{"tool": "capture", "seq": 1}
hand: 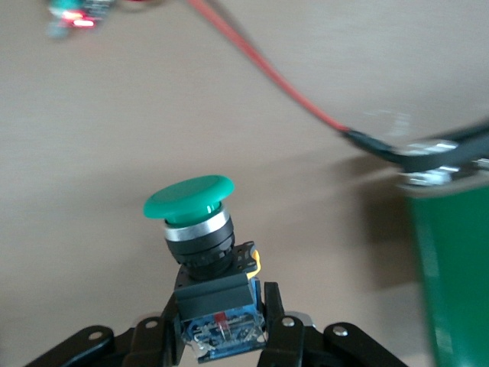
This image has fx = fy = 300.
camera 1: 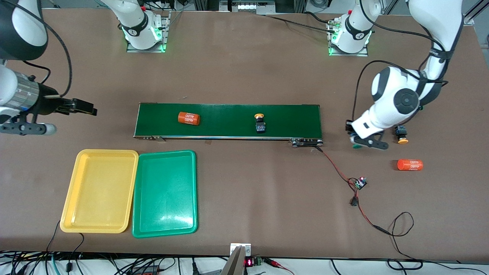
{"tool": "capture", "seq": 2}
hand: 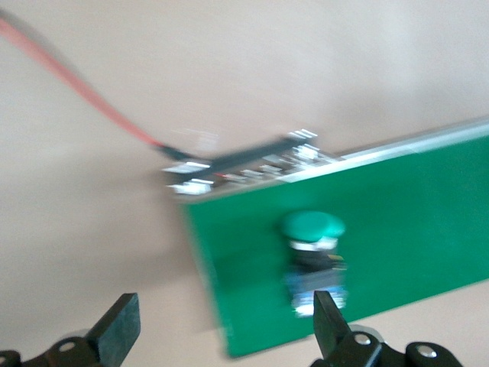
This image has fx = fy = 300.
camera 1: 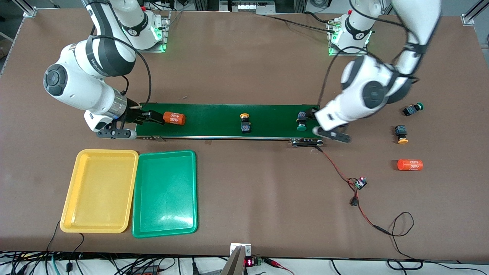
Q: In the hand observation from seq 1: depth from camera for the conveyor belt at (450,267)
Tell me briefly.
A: About 6.8 inches from the camera.
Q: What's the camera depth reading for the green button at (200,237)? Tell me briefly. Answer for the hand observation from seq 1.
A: Maybe 4.5 inches.
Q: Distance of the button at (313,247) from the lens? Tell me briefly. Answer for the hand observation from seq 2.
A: Roughly 9.2 inches from the viewpoint.
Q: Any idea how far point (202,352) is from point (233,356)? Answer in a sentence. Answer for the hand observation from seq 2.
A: It's about 3.7 inches.
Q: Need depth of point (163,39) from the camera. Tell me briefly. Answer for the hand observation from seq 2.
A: Around 9.8 inches.
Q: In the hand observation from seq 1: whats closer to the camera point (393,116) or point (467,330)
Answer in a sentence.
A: It looks like point (467,330) is nearer.
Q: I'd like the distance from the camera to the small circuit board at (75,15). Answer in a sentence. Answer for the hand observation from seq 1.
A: Its depth is about 7.5 inches.
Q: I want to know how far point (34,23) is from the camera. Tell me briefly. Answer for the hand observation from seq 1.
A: Somewhere near 7.8 inches.
